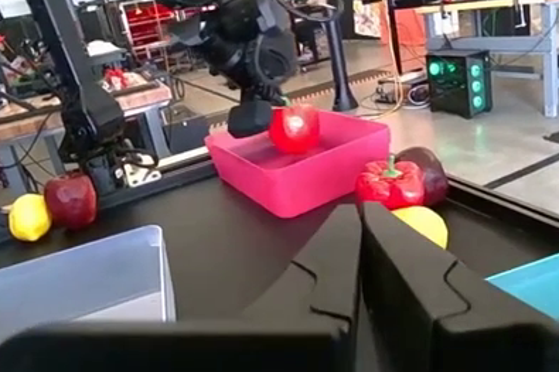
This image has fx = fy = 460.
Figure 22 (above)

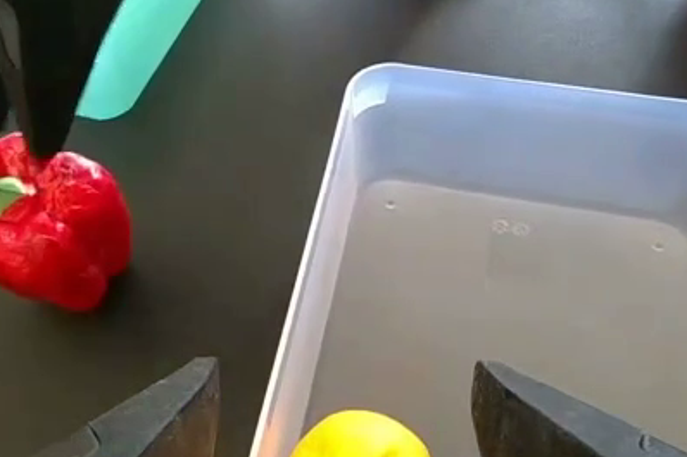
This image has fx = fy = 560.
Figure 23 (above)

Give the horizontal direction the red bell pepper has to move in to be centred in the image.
right

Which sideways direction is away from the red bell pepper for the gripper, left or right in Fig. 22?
left

